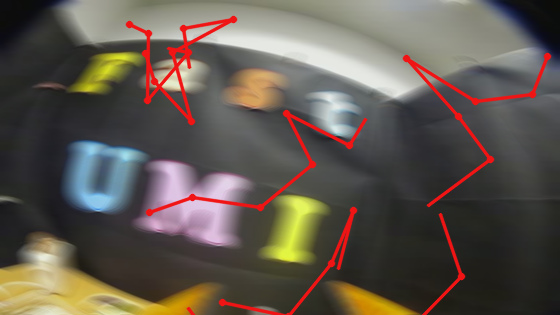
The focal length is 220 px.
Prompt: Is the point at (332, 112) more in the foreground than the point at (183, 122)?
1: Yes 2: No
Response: 2

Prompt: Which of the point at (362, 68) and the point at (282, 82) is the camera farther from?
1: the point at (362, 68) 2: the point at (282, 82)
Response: 1

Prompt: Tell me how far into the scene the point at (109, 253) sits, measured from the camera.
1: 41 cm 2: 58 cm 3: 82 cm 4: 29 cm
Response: 2

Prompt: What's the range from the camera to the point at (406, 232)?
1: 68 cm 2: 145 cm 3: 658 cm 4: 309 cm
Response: 1

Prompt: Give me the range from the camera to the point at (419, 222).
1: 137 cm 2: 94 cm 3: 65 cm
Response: 3

